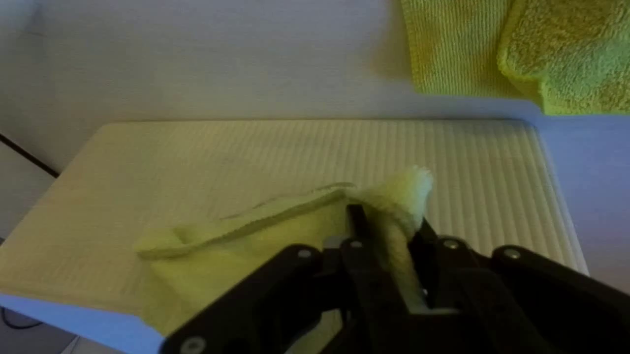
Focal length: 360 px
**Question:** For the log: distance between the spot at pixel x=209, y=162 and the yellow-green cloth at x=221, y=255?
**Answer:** 9.7 cm.

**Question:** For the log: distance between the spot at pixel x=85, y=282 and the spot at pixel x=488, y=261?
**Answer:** 21.5 cm.

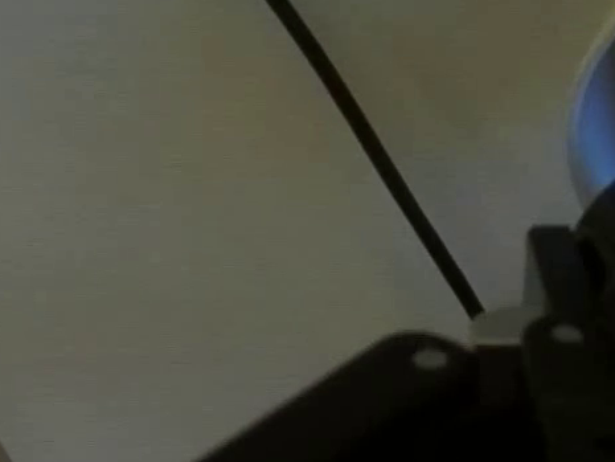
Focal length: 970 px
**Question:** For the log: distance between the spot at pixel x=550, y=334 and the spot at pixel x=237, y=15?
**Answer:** 23.4 cm.

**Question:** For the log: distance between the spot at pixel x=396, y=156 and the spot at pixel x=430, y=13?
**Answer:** 6.0 cm.

